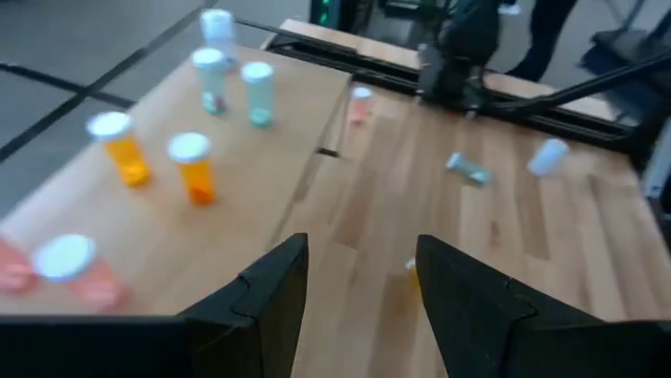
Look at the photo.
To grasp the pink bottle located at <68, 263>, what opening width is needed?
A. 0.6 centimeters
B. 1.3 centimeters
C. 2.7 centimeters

C

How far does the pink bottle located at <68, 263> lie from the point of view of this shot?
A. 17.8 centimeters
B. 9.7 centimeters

A

